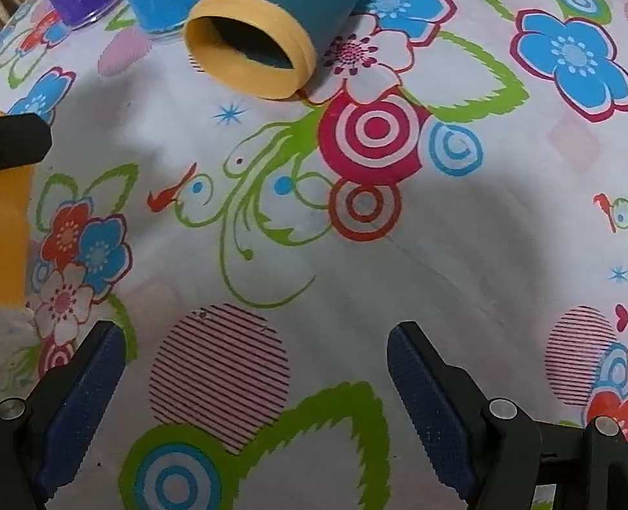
**Which sits closer to the camera, the spot at pixel (565, 339) or the spot at pixel (288, 91), in this frame?**
The spot at pixel (565, 339), I think.

**Find the depth of the spot at pixel (507, 193).**
Estimated at 5.9 inches.

**How far is the spot at pixel (89, 72) from where the picture was taken?**
It's about 9.3 inches away.

**How far from the camera would you say the spot at pixel (293, 377) is?**
I'd say 5.6 inches.

